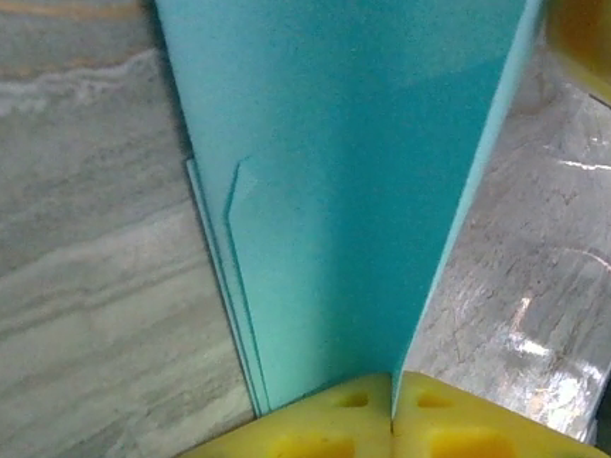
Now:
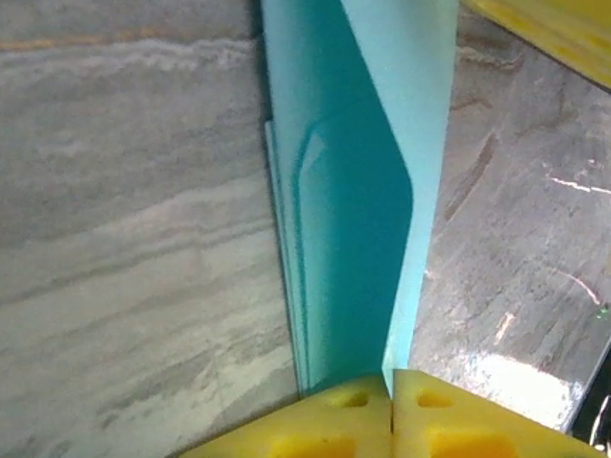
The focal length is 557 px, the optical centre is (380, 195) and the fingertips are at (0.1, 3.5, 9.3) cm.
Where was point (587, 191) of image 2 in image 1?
[590, 170]
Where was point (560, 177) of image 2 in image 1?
[561, 157]
